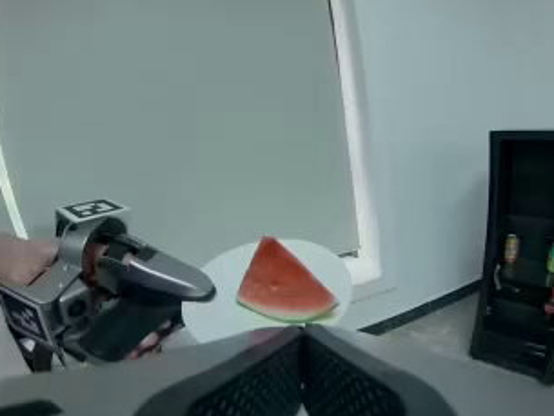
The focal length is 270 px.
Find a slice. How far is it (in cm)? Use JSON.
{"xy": [278, 286], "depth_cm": 20.5}
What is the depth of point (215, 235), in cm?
119.7
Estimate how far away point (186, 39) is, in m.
1.010
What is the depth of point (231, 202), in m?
1.200
